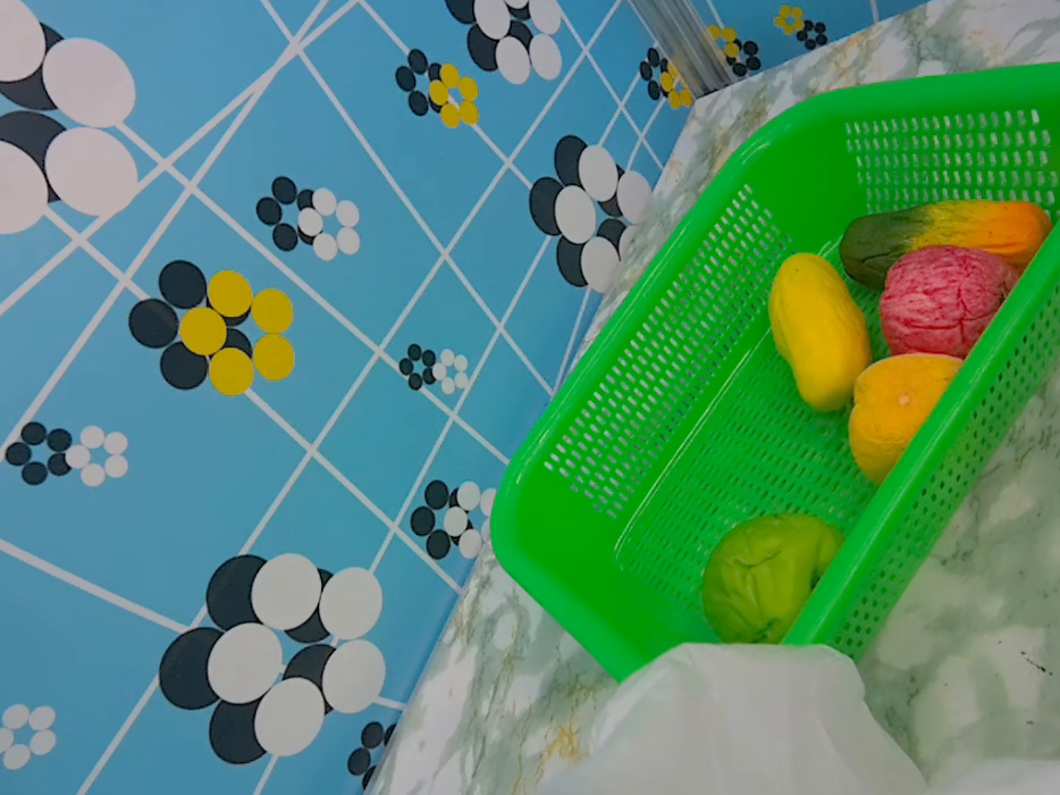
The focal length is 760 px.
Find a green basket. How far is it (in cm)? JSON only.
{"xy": [679, 442], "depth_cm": 56.3}
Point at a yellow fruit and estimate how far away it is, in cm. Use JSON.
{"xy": [898, 391], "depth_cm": 38.7}
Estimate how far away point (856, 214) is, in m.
0.552
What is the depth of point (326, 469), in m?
0.620
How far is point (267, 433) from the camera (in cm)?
59.0
